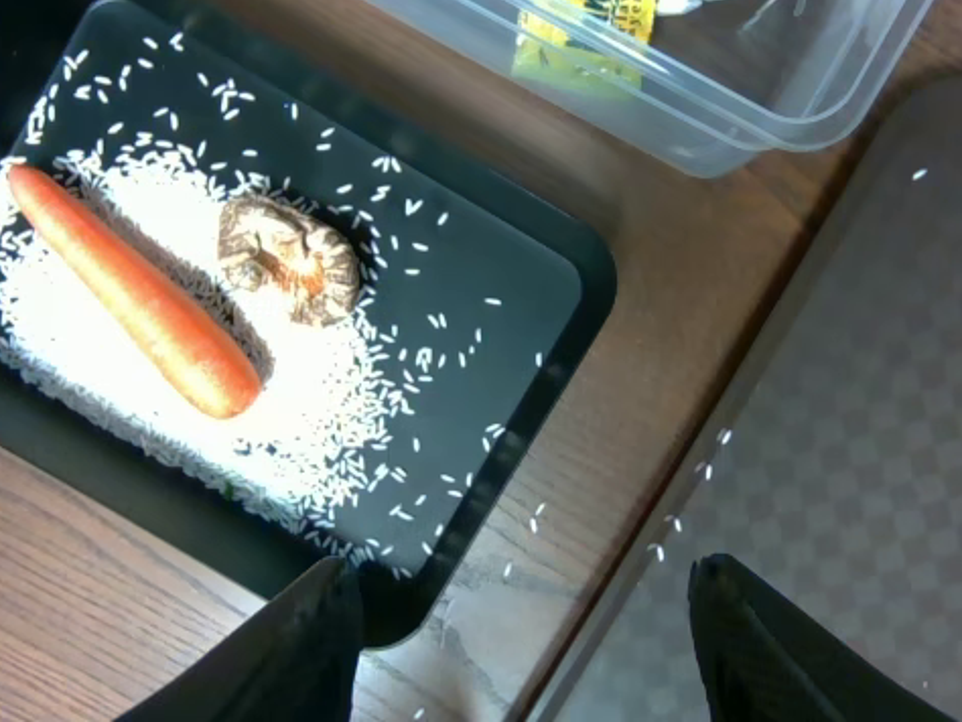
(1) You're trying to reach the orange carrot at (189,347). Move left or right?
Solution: Left!
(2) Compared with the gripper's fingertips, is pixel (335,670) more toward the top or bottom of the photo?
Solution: Pixel (335,670) is nearer the bottom of the photo than the gripper's fingertips.
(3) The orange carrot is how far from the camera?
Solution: 10 inches, roughly.
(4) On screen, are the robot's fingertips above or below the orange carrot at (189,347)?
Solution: In the photo, the robot's fingertips are below the orange carrot at (189,347).
